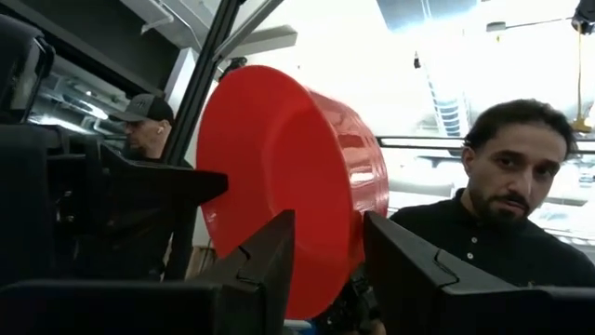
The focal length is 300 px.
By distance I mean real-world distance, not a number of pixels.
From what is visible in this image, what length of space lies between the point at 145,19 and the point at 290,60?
1480 millimetres

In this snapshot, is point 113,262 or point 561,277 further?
point 561,277

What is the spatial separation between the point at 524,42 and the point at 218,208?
9.780 feet

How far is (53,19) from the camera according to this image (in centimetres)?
237.3

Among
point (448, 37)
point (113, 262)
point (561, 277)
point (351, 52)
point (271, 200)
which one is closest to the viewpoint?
point (113, 262)

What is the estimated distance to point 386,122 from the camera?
4.086 metres

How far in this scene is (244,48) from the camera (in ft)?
10.187

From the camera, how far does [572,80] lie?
8.520ft

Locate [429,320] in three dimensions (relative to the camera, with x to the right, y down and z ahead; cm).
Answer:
(2.7, 3.1, 6.2)

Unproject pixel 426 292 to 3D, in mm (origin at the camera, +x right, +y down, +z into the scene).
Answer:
(26, 25, 63)

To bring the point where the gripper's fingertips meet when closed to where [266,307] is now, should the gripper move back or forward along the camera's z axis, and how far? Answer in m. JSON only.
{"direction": "back", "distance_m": 0.048}

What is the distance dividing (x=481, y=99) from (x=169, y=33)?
10.789 ft

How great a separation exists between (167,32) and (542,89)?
369.8 cm

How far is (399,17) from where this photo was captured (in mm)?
1943

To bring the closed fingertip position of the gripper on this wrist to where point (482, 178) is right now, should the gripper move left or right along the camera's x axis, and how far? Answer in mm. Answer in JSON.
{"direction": "right", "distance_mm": 397}

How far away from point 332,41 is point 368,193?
3.003m

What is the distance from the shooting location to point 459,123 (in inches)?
123.52

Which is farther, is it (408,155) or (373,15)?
(408,155)

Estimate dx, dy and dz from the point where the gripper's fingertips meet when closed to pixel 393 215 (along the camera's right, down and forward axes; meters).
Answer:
(0.251, 0.105, 0.734)

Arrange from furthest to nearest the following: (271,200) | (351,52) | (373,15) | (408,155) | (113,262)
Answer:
(408,155) → (351,52) → (373,15) → (271,200) → (113,262)

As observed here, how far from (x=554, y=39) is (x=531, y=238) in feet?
7.971

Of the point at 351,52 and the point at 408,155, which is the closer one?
the point at 351,52

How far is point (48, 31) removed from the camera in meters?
2.345

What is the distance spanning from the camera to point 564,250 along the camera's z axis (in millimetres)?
636

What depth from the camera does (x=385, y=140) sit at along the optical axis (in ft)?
9.103

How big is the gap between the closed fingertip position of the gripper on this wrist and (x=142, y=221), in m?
0.106

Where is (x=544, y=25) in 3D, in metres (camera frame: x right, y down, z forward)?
(1.784, -1.062, 2.180)
